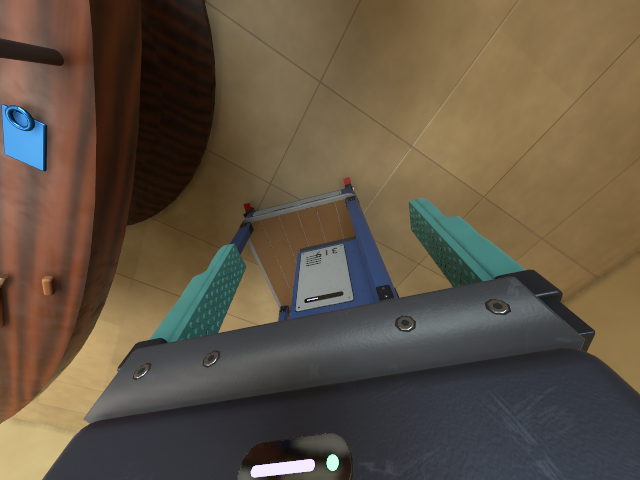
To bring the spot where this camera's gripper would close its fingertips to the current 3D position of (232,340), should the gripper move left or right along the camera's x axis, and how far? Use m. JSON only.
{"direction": "left", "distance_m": 0.025}

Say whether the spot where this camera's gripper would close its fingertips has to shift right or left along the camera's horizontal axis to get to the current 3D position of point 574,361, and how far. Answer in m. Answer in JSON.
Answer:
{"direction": "right", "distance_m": 0.043}

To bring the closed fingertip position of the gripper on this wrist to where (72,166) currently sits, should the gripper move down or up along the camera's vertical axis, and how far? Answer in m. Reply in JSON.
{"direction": "up", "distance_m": 0.104}

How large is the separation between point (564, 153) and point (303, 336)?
5.266ft

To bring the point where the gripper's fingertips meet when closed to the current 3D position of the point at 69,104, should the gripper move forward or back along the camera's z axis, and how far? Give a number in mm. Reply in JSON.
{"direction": "forward", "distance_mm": 153}

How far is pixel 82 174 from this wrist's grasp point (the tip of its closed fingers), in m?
0.417

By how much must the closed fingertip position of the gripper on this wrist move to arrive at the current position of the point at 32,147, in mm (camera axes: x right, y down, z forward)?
(-386, -122, 167)

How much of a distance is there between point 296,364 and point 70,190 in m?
0.492

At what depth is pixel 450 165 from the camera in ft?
3.705

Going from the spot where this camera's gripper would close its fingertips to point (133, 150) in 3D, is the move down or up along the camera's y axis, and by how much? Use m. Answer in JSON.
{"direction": "up", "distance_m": 0.151}

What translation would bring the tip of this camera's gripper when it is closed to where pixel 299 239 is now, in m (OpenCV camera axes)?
(-0.099, 0.000, 0.984)

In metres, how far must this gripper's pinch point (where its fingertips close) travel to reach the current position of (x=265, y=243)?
1.028

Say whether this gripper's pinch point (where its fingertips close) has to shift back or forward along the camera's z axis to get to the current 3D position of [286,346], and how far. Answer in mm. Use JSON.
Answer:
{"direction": "back", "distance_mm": 93}

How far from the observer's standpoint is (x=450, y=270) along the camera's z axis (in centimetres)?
10.2

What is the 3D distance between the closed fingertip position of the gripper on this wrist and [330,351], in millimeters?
101

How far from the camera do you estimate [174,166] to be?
1074 millimetres

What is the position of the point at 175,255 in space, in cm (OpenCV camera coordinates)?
(-82.9, 8.9, 136.7)

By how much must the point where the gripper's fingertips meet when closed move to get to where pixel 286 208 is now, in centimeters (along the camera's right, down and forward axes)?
(-15.1, -13.9, 91.5)

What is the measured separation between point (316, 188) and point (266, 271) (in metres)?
0.493

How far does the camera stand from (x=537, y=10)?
2.815ft
